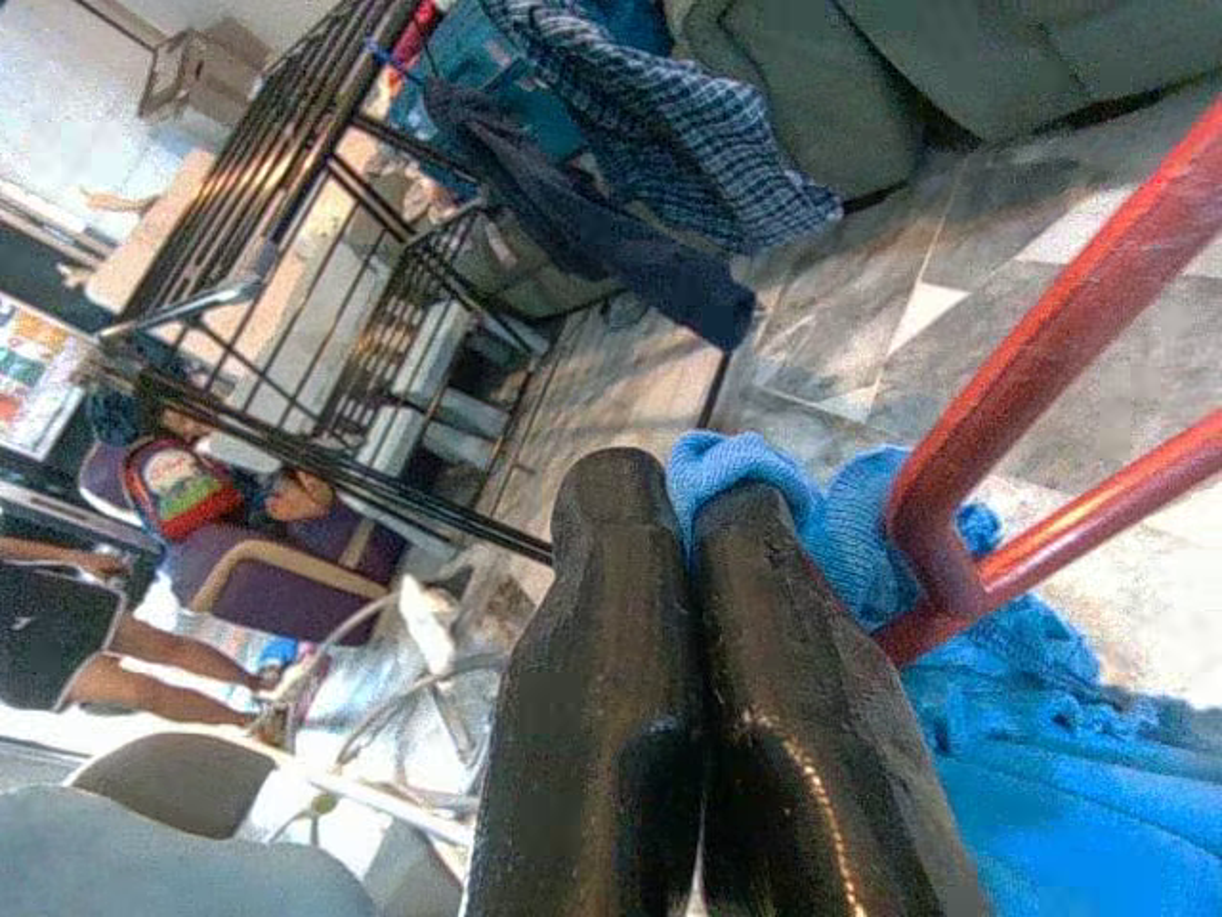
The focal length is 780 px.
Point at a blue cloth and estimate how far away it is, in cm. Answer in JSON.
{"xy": [1089, 816], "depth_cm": 11.3}
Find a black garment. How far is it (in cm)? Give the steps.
Position in the image: (541, 195)
Opposite edges: (430, 116), (743, 335)
Apparent span = sqrt((743 - 430)^2 + (335 - 116)^2) = 382 px
True span: about 38.2 cm
Depth = focal length * true span / apparent span = 780 * 38.2 / 382 = 78.0 cm
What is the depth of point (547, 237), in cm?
83.7
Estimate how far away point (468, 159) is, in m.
0.798
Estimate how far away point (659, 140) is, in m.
0.822
